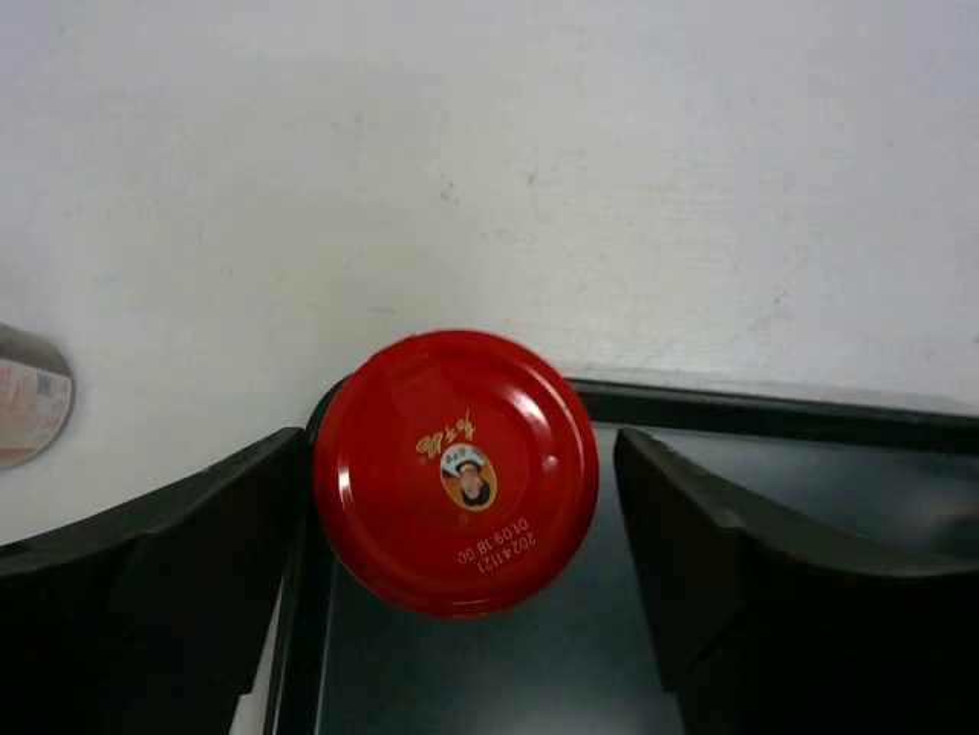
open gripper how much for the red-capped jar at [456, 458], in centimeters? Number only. 6.5
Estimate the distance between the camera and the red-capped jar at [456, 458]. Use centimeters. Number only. 13.7
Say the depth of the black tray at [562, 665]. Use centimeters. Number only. 25.7
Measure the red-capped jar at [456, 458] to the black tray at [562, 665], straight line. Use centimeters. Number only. 16.6
